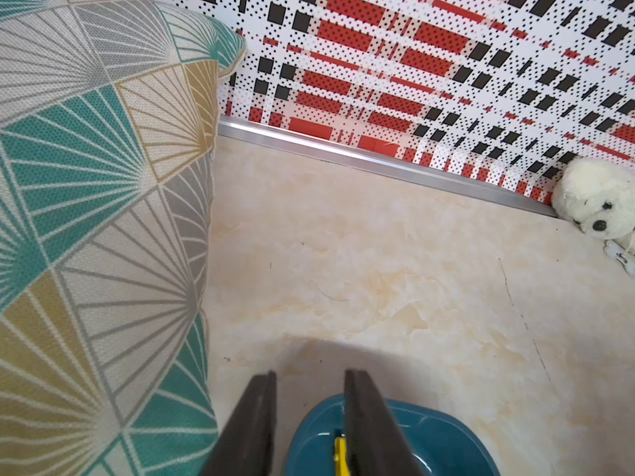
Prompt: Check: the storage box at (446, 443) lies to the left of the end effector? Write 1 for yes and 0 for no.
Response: 0

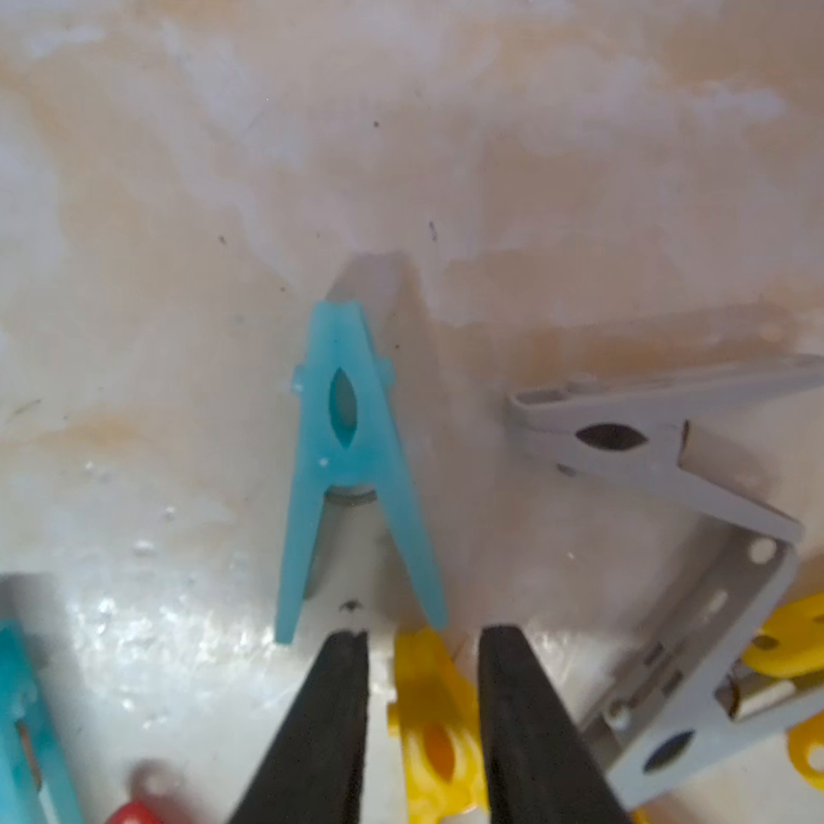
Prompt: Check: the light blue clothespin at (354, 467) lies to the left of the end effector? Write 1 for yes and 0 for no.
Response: 1

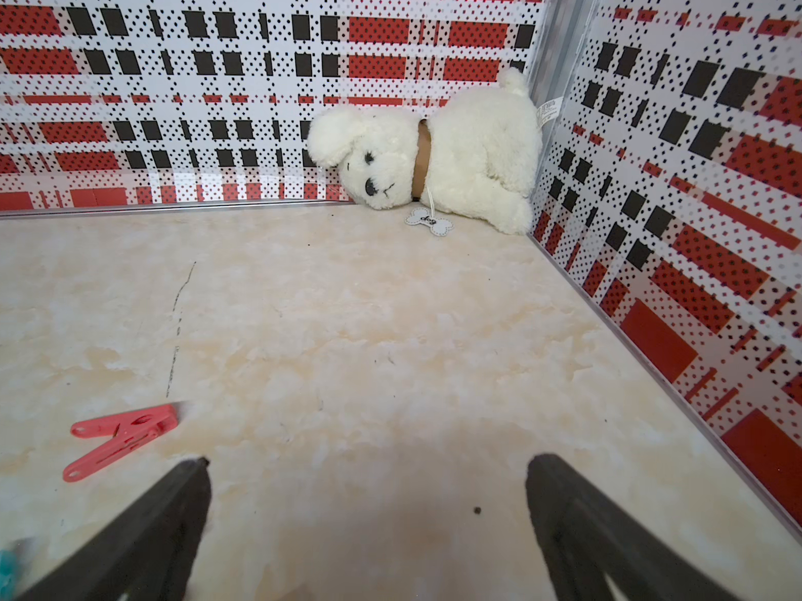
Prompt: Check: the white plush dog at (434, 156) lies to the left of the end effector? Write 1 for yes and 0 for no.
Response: 0

